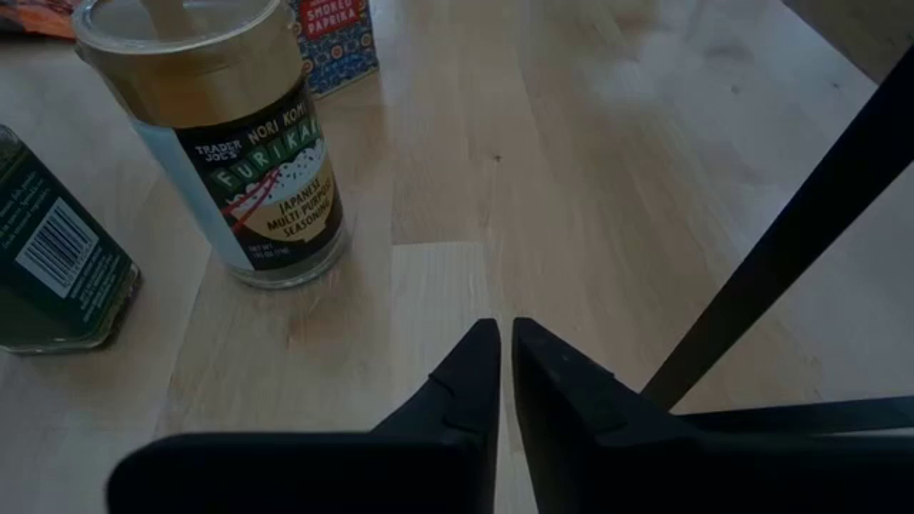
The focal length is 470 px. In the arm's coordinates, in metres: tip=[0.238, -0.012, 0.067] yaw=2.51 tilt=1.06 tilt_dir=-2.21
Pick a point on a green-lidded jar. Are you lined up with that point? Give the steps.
Green-lidded jar: pixel (67, 270)
Spot straight below the gripper: (485, 451)
Gap right in the picture ≈ -0.155 m
Gap up in the picture ≈ 0.051 m
Picture right, in the arm's axes = (cos(yaw), sin(yaw)) = (cos(2.51), sin(2.51)) = (-0.807, 0.590)
Picture up, in the arm's axes = (-sin(yaw), cos(yaw)) = (-0.590, -0.807)
Move = gap right × picture right + gap up × picture up = -0.155 × (-0.807, 0.590) + 0.051 × (-0.590, -0.807) = (0.095, -0.133) m
Target = tip + move = (0.238, -0.012) + (0.095, -0.133) = (0.333, -0.145) m
Length of the move = √(0.095² + (-0.133)²) = 0.163 m
Lined up (within 0.02 m)? 0.163 ≥ 0.02, so no
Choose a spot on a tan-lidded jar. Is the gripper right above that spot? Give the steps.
Tan-lidded jar: pixel (194, 59)
Spot straight below the gripper: (485, 451)
Gap right in the picture ≈ -0.085 m
Gap up in the picture ≈ 0.070 m
Picture right, in the arm's axes = (cos(yaw), sin(yaw)) = (cos(2.51), sin(2.51)) = (-0.807, 0.590)
Picture up, in the arm's axes = (-sin(yaw), cos(yaw)) = (-0.590, -0.807)
Move = gap right × picture right + gap up × picture up = -0.085 × (-0.807, 0.590) + 0.070 × (-0.590, -0.807) = (0.027, -0.107) m
Target = tip + move = (0.238, -0.012) + (0.027, -0.107) = (0.265, -0.119) m
Length of the move = √(0.027² + (-0.107)²) = 0.110 m
Lined up (within 0.02 m)? 0.110 ≥ 0.02, so no
